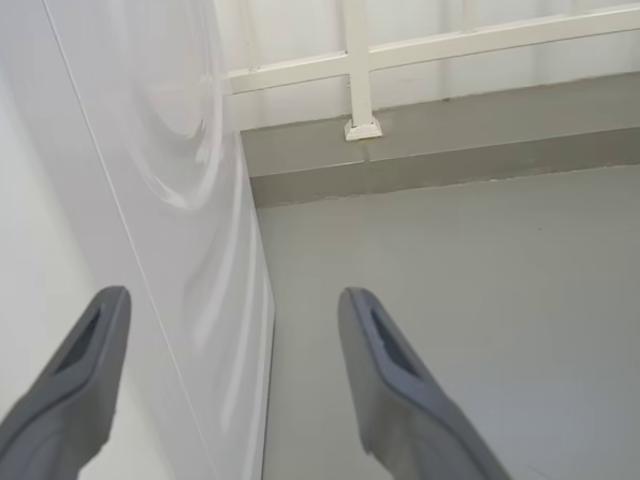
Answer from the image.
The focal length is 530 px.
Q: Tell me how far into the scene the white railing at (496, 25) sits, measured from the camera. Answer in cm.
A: The camera is 101.4 cm from the white railing at (496, 25).
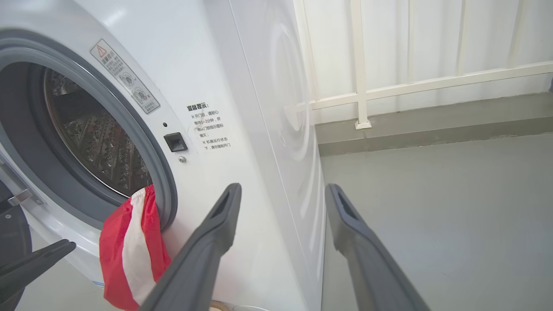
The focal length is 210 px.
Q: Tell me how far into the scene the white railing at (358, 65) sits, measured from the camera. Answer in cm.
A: The camera is 88.8 cm from the white railing at (358, 65).
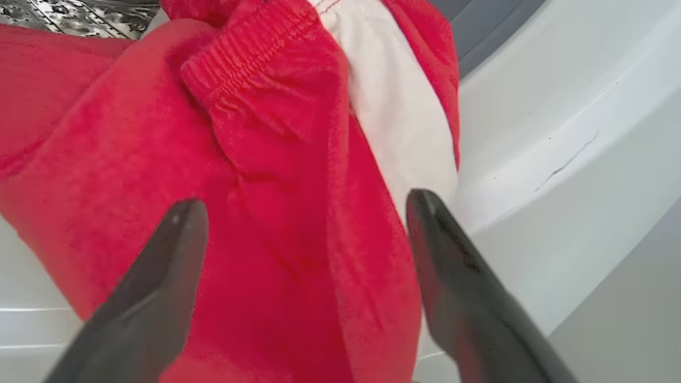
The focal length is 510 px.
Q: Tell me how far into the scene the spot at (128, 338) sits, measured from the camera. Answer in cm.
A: The camera is 7.2 cm from the spot at (128, 338).
